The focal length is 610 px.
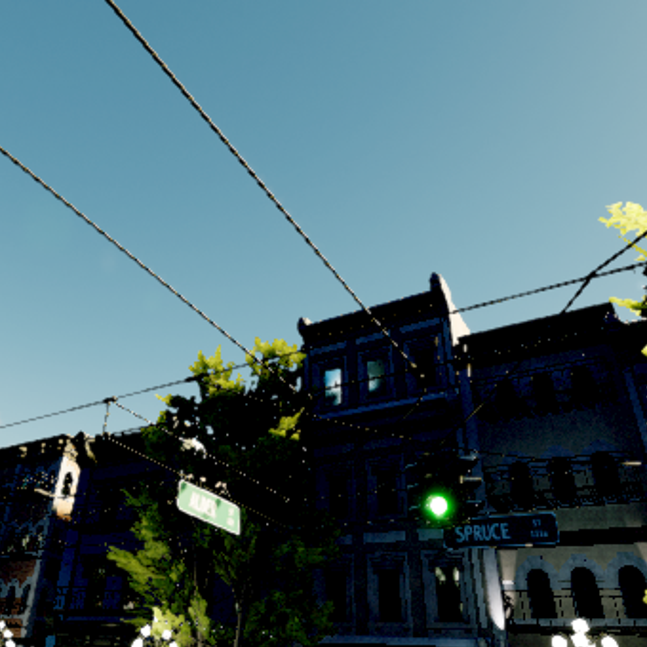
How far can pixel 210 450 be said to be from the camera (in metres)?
16.1

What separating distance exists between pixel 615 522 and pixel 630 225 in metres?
7.83

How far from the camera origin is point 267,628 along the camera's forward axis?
51.1 feet

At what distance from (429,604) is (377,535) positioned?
88.3 inches

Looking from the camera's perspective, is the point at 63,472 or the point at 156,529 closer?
the point at 156,529

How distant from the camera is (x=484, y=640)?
15.3m

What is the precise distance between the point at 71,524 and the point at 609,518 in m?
17.8

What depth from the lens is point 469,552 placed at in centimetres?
1685

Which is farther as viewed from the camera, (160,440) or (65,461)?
(65,461)

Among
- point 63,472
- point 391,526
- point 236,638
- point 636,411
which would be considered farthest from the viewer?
point 63,472

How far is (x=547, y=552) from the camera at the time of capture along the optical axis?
53.7 ft

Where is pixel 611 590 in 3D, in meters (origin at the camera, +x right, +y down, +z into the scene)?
(6.46, 6.30, 15.44)

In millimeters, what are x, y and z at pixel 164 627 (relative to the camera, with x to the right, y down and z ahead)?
(-4169, 7899, 14935)

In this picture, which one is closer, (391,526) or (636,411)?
(636,411)

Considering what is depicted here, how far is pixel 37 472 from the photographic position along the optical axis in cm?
2624

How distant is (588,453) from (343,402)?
23.8 ft

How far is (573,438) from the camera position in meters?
17.5

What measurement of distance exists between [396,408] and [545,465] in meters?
4.35

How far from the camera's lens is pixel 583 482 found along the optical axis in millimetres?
16861

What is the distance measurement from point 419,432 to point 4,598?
61.4 feet

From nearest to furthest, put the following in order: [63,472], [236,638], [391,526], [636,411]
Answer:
1. [236,638]
2. [636,411]
3. [391,526]
4. [63,472]

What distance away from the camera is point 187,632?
48.8ft

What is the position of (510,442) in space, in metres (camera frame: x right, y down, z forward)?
(4.96, 3.40, 18.11)
